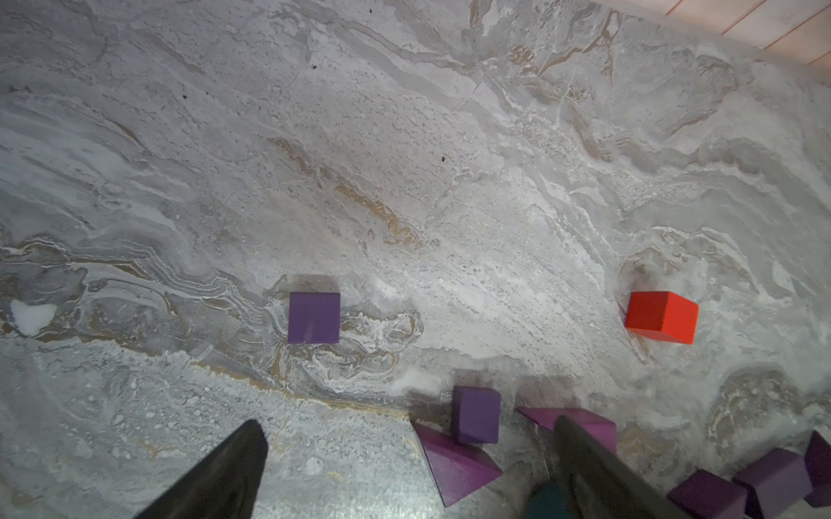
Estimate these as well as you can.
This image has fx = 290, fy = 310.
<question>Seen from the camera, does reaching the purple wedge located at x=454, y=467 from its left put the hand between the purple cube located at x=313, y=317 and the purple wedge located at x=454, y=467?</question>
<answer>yes</answer>
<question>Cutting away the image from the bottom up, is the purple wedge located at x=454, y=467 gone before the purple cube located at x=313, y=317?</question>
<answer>yes</answer>
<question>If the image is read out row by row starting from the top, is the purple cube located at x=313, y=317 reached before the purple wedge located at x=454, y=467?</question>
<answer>yes</answer>
